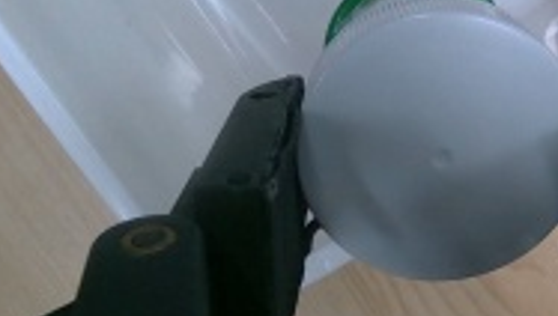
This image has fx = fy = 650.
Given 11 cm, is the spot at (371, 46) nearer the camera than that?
Yes

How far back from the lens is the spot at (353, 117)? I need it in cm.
8.7 cm

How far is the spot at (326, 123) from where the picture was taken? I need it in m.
0.088 m

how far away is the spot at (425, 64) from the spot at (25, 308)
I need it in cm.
31.5 cm

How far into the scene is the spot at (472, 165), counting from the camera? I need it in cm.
8.6 cm

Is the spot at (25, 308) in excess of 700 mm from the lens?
No

